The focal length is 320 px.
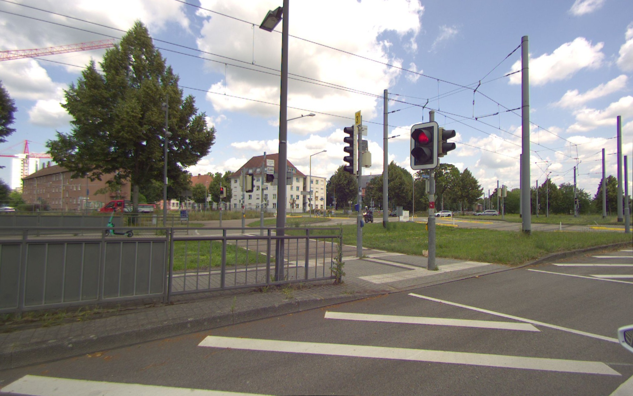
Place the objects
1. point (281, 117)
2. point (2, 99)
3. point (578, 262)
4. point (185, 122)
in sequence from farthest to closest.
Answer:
point (185, 122)
point (2, 99)
point (578, 262)
point (281, 117)

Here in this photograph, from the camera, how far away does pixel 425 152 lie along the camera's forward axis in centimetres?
710

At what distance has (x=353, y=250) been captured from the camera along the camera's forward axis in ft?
33.7

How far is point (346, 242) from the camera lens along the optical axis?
1259 centimetres

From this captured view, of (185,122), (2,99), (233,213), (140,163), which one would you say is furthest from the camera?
(233,213)

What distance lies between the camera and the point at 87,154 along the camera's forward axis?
23.4 metres

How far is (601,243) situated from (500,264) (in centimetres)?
612

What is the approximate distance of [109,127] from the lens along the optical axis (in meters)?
22.9

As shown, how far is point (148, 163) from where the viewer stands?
25.4m

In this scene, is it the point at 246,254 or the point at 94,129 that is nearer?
the point at 246,254

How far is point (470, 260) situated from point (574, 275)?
6.79 feet

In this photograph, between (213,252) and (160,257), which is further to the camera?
(213,252)

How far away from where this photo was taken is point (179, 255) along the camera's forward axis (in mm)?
8952

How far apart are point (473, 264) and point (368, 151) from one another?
4.14m

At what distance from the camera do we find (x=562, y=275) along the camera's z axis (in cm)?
674

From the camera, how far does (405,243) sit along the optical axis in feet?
36.4

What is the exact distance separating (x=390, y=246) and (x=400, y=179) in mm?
64000

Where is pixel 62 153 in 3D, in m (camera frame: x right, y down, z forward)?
(-17.33, -3.05, 21.94)

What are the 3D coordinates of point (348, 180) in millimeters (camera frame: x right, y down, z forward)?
(7157, -4737, 78417)

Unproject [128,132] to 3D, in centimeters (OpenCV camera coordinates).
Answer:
(-1252, -431, 2136)

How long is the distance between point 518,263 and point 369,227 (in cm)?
1224

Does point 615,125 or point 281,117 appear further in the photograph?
point 615,125

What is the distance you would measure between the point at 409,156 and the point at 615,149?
30446 millimetres
